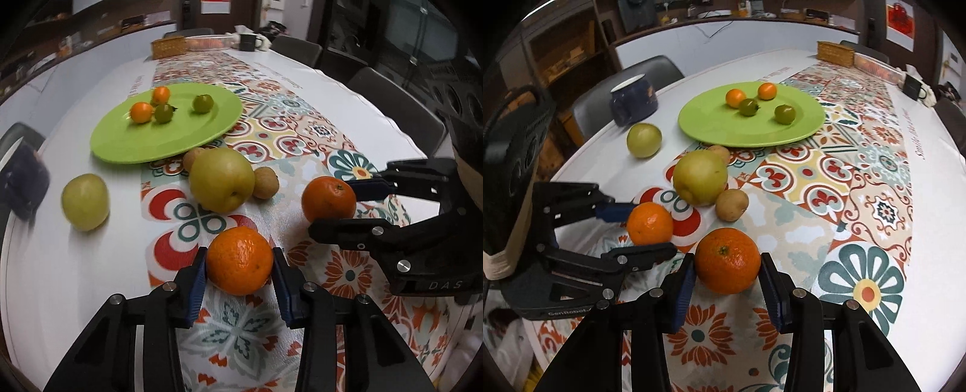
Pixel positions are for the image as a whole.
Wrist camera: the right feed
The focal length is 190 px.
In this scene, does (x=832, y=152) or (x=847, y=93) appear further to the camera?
(x=847, y=93)

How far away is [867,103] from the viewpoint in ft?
0.910

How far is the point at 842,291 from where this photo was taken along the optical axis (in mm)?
112

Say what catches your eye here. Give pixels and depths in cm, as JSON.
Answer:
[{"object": "dark blue mug", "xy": [634, 100], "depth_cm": 27.5}, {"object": "patterned cloth", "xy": [829, 169], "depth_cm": 18.2}]

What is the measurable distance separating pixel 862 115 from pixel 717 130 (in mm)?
277

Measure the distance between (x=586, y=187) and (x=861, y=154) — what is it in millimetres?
318

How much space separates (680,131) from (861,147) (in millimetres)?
267

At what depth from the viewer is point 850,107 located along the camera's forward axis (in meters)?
0.266

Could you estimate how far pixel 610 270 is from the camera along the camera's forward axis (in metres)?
0.092

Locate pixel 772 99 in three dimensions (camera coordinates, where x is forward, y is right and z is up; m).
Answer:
(0.280, 0.080, 0.190)

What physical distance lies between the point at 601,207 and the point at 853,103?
0.454m

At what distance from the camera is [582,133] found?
33.9 centimetres

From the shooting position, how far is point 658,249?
0.420 ft

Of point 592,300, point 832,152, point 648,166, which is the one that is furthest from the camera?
point 648,166

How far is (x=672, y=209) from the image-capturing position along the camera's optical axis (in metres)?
0.178

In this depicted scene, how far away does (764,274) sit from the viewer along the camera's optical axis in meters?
0.098

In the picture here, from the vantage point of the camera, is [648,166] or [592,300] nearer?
[592,300]

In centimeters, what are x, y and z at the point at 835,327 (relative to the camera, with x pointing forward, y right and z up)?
(6.0, 4.8, -5.3)
